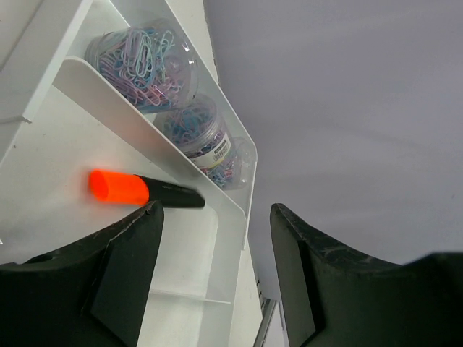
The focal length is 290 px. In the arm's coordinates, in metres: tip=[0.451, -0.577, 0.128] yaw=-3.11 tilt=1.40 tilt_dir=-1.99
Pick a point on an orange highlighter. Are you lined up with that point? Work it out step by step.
Orange highlighter: pixel (111, 187)
Going straight down, the gripper lands at: (90, 212)
Gap right in the image ~ -0.004 m
Gap up in the image ~ 0.014 m
Image right, in the arm's axes = (cos(yaw), sin(yaw)) = (cos(-3.11), sin(-3.11)) = (-1.000, -0.032)
Image up, in the arm's axes = (-sin(yaw), cos(yaw)) = (0.032, -1.000)
Move = gap right * image right + gap up * image up = -0.004 * (-1.000, -0.032) + 0.014 * (0.032, -1.000) = (0.004, -0.014) m
Target = tip + move = (0.451, -0.577) + (0.004, -0.014) = (0.455, -0.591) m
Length of the move = sqrt(0.004**2 + (-0.014)**2) = 0.015 m
Lined up (within 0.02 m)? 0.015 < 0.02, so yes
